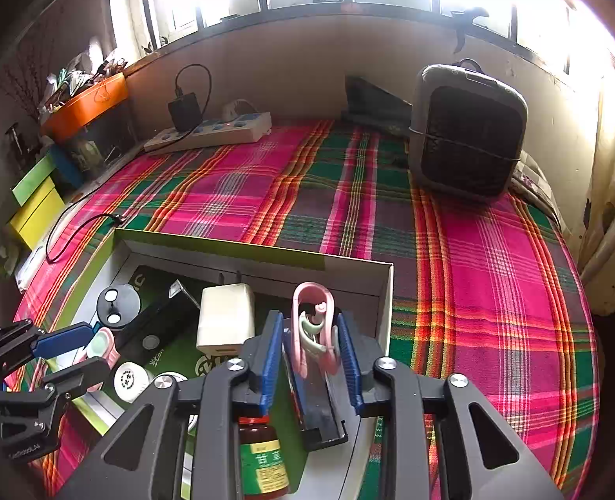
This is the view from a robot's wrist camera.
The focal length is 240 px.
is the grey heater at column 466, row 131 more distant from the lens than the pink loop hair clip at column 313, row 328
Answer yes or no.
yes
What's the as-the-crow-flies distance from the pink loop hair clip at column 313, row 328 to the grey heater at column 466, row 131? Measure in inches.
8.1
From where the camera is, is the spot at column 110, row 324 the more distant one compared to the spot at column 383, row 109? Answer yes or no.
no
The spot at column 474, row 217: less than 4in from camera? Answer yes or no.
no
